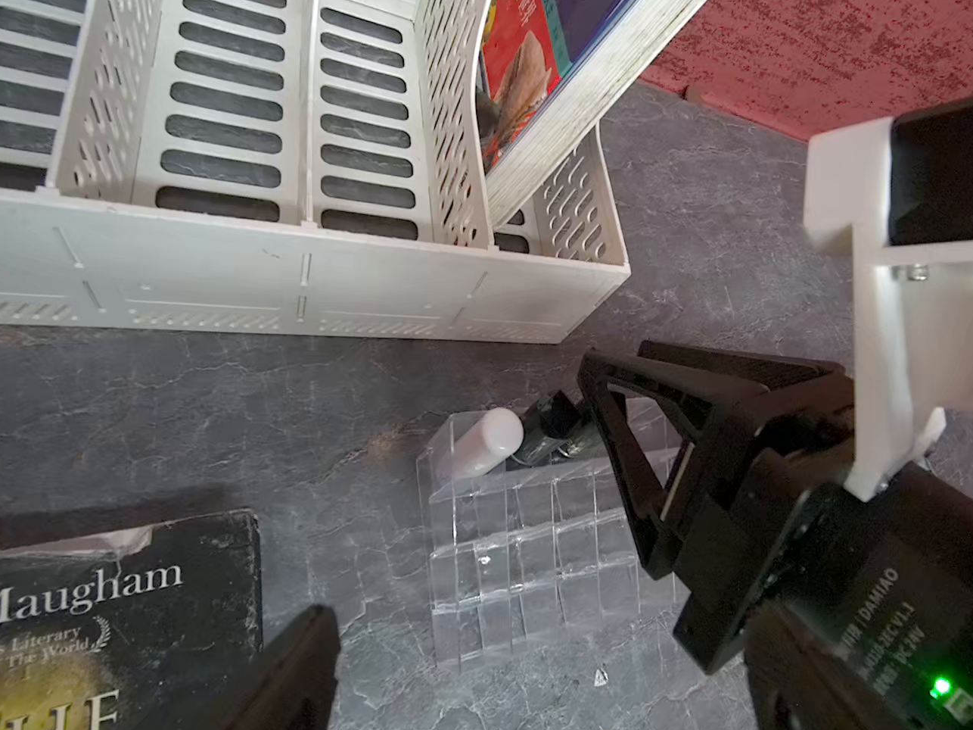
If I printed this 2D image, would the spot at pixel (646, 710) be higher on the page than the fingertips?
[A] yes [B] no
[B]
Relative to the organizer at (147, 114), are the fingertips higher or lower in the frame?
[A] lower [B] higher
[A]
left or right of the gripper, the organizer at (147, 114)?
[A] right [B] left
[B]
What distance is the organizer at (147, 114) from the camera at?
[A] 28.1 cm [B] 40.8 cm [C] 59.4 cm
[A]
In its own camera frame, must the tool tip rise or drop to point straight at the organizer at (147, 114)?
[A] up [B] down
[A]
